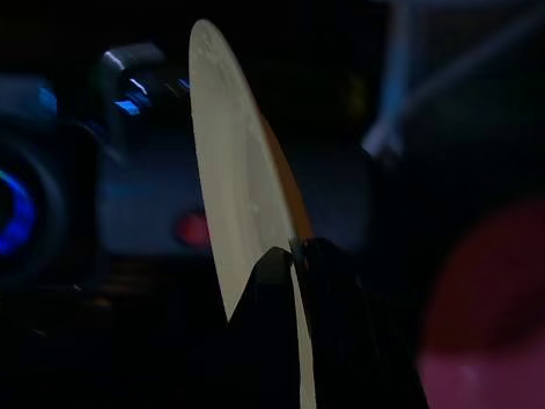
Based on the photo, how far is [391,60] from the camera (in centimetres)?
49.0

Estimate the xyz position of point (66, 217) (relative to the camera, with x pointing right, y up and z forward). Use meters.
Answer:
(-0.196, -0.012, 0.445)

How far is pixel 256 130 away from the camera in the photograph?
0.119 m

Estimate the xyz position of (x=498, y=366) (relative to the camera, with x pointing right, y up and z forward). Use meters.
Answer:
(0.133, -0.096, 0.282)

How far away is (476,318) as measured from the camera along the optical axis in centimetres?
29.8

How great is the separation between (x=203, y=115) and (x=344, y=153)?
266mm

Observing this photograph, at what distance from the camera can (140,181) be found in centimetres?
41.7

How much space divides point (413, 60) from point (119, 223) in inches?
12.85

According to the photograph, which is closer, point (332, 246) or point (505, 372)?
point (332, 246)

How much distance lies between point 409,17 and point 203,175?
12.55 inches

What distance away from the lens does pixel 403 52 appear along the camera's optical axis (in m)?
0.481

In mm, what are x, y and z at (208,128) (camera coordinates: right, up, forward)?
(-33, 40, 247)

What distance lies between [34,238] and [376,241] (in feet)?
1.089

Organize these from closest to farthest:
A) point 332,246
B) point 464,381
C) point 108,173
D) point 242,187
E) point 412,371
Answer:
1. point 412,371
2. point 332,246
3. point 242,187
4. point 464,381
5. point 108,173

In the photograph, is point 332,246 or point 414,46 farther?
point 414,46

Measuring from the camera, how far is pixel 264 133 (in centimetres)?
11.6

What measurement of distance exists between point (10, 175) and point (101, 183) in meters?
0.086

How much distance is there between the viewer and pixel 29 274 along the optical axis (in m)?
0.456

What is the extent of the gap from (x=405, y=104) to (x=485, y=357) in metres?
0.269

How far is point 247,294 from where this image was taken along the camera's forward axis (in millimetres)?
83

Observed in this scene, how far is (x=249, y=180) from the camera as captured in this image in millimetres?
223

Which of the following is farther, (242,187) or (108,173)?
(108,173)

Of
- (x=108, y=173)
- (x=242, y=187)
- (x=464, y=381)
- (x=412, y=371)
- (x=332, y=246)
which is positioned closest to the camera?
(x=412, y=371)
